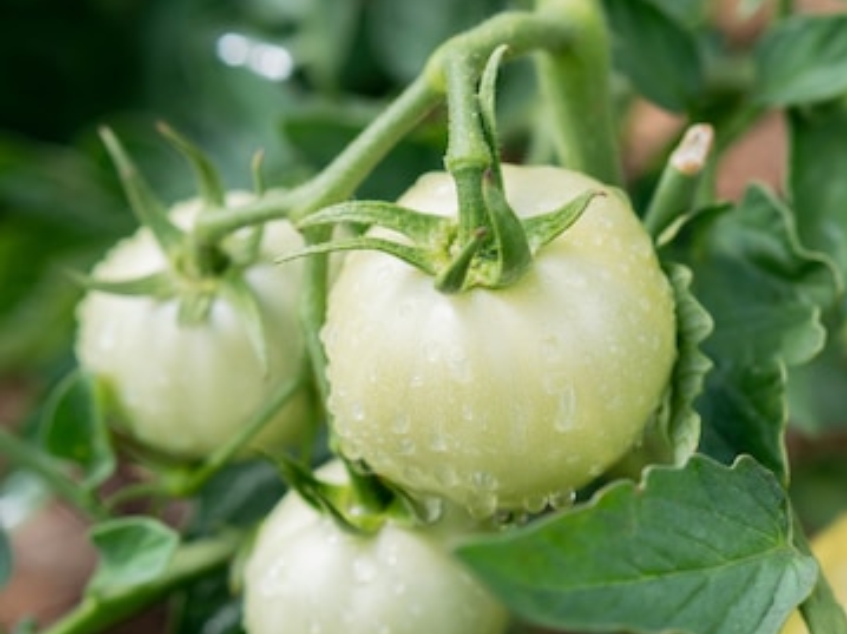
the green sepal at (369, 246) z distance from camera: 45.0 cm
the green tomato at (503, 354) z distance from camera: 46.0 cm
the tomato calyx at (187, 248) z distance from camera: 52.1 cm
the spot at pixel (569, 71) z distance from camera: 53.7 cm
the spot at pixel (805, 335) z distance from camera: 52.5 cm
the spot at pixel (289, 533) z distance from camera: 52.3 cm
